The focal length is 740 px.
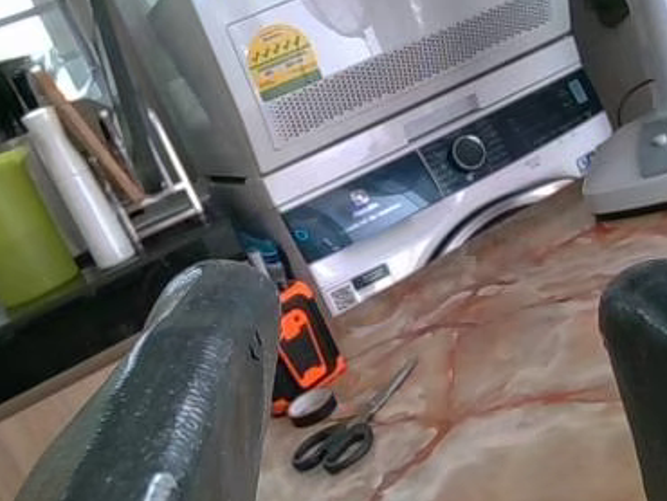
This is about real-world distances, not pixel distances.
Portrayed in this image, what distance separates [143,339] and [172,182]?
1009 mm

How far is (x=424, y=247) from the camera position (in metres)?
0.973

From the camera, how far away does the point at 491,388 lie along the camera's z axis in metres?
0.501

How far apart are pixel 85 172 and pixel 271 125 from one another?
0.289 meters

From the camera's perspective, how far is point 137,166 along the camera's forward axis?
1051 millimetres

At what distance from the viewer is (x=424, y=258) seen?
97.2 centimetres

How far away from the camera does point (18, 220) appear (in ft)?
3.324

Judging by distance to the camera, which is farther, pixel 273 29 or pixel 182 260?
pixel 182 260

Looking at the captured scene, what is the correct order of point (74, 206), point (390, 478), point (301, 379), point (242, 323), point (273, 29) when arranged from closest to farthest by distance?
1. point (242, 323)
2. point (390, 478)
3. point (301, 379)
4. point (273, 29)
5. point (74, 206)

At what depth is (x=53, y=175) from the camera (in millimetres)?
999

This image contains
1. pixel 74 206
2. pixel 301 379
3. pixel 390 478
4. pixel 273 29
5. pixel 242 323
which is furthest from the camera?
pixel 74 206

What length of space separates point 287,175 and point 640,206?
0.421 m

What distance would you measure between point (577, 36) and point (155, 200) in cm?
64.5

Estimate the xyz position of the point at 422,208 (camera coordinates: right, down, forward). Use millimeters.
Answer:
(119, -56, 967)

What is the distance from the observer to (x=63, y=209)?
3.464ft

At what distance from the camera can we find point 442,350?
59.2 cm

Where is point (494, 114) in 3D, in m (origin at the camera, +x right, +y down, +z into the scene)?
(0.220, -0.185, 0.984)

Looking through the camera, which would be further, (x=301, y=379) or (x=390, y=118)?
(x=390, y=118)

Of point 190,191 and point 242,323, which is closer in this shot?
point 242,323

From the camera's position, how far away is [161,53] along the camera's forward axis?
1024mm

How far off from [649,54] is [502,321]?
0.373 metres

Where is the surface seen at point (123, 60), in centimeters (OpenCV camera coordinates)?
(-29.2, -26.6, 105.5)

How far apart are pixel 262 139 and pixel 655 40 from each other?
17.77 inches
